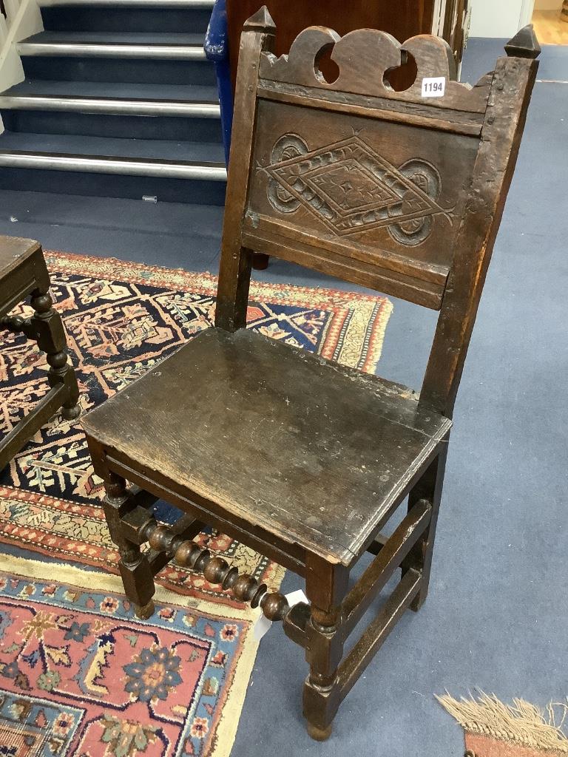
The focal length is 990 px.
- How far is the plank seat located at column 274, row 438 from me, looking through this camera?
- 54.1 in.
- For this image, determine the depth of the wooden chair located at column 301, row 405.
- 56.2 in.
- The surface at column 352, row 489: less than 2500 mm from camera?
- Yes.
